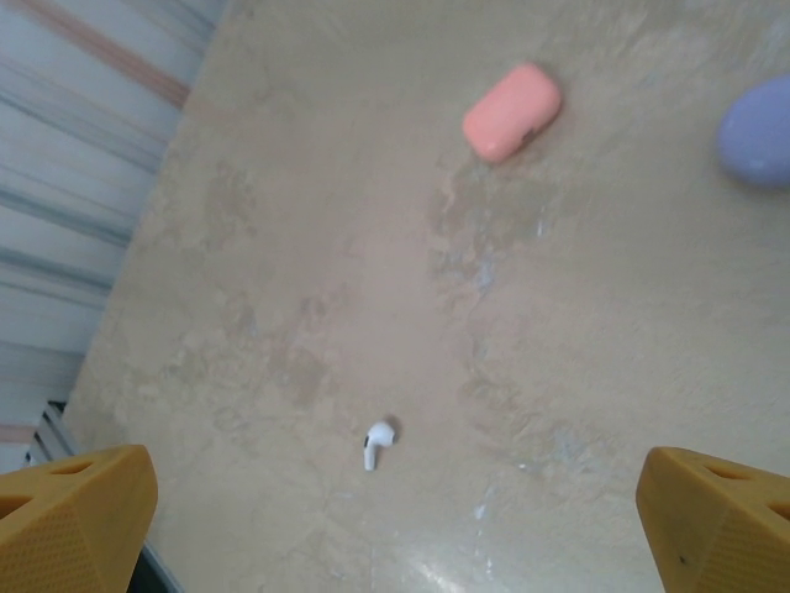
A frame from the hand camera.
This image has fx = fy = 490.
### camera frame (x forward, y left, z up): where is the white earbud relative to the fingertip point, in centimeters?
(20.5, 0.6, -5.2)

